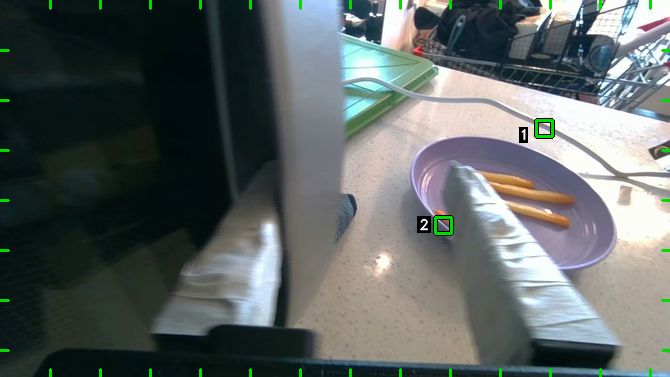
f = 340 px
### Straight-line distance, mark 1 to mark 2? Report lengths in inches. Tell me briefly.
Roughly 12 in in a straight line.

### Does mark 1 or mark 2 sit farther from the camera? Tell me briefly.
Looks like mark 1.

